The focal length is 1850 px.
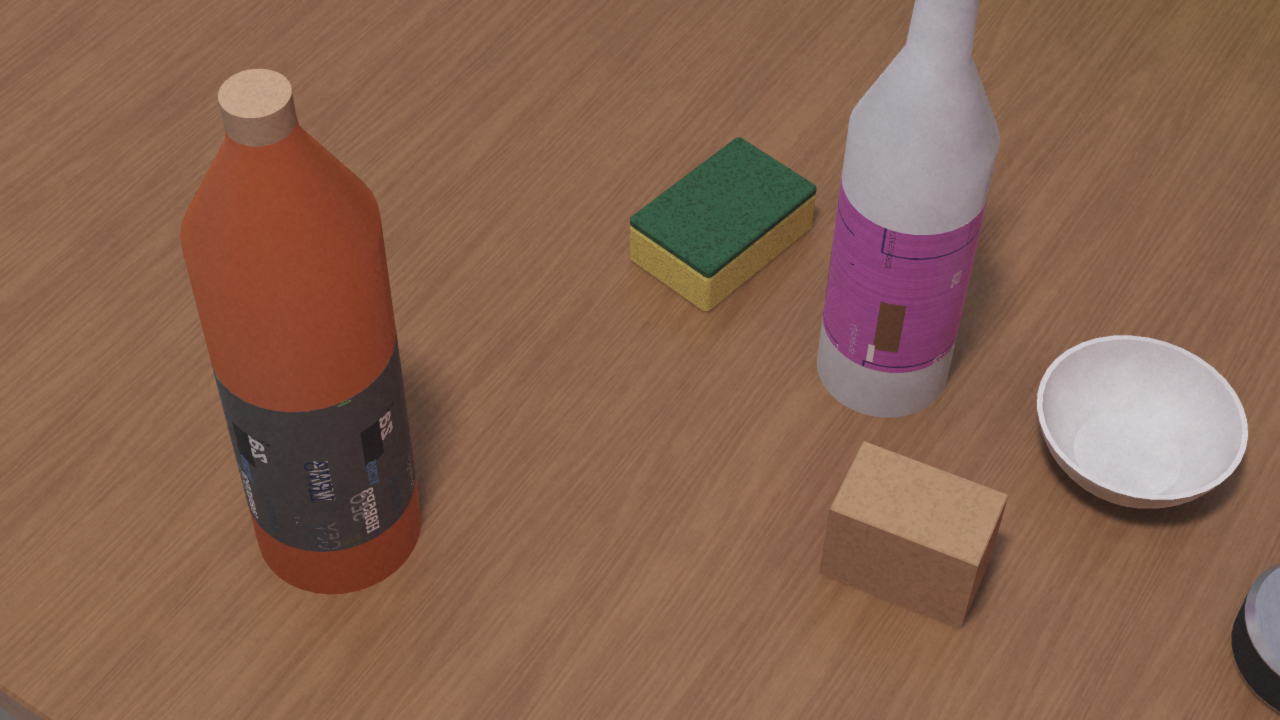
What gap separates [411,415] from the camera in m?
1.047

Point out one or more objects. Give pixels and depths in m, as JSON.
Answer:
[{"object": "bowl", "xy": [1141, 421], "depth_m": 1.046}, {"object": "sponge", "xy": [722, 223], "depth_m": 1.096}]

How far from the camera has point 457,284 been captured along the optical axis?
3.646 ft

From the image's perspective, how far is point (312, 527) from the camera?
0.923 m

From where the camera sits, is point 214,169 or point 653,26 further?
point 653,26

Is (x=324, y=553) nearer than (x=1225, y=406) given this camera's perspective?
Yes

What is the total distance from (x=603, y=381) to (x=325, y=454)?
0.228 m

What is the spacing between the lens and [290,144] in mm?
770

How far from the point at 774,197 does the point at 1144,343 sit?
0.763ft

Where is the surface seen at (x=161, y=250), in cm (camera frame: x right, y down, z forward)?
(-29.1, -6.7, 112.6)

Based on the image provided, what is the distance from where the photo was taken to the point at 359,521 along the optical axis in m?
0.928

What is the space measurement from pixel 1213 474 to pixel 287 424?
495mm

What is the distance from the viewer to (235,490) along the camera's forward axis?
39.86 inches

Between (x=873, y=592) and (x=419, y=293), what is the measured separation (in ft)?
1.083

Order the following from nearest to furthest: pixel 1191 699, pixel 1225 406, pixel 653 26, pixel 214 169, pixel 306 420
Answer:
pixel 214 169
pixel 306 420
pixel 1191 699
pixel 1225 406
pixel 653 26

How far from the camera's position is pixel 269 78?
30.13 inches

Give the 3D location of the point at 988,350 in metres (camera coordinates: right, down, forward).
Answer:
(0.204, -0.006, 1.084)

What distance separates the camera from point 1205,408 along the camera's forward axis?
1029mm
